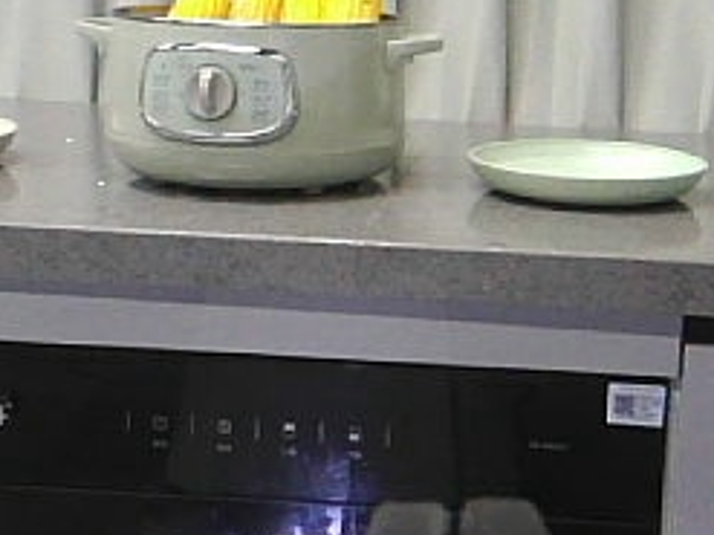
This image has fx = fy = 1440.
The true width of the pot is 13 cm.
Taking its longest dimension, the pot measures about 25 cm.
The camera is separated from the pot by 113 cm.
